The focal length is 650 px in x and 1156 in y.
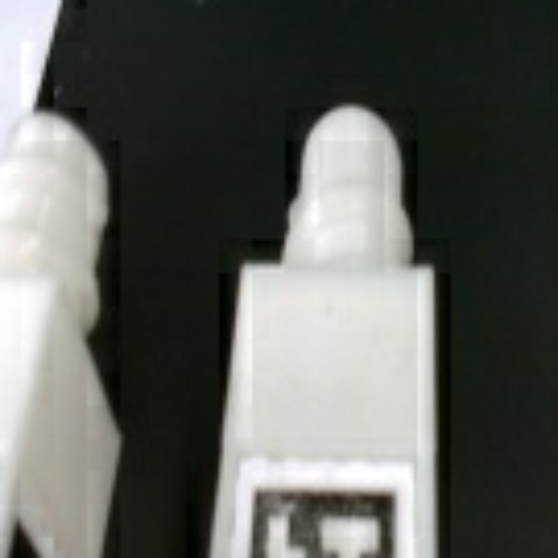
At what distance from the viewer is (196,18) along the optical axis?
17.2cm

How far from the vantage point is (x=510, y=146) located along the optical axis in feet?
0.47

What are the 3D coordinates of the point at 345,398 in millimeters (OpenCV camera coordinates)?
(9, 10, 93)

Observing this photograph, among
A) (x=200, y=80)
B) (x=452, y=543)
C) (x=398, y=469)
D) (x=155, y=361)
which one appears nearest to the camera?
(x=398, y=469)

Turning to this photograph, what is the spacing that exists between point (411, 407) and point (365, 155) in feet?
0.12

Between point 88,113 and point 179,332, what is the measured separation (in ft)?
0.15

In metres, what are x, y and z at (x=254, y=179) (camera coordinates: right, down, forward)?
(-0.006, -0.013, 0.150)

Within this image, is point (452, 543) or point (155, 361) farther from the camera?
point (155, 361)

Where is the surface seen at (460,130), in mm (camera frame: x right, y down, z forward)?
(42, -19, 146)

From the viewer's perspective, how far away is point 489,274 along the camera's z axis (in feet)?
0.43

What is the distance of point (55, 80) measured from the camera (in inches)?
6.69

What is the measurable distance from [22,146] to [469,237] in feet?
0.29

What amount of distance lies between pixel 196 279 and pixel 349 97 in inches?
1.73

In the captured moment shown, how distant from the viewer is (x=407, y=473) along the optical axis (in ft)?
0.29

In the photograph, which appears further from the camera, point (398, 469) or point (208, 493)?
point (208, 493)

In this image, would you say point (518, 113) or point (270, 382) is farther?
point (518, 113)

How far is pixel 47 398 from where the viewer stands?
10.4 cm

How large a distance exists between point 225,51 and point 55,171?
0.174ft

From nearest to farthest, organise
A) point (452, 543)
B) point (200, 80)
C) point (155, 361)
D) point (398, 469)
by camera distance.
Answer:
point (398, 469) → point (452, 543) → point (155, 361) → point (200, 80)

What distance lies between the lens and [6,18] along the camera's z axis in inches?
7.11

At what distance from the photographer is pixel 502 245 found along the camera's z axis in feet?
0.44

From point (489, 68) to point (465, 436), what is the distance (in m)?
0.06

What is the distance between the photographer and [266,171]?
0.493 feet
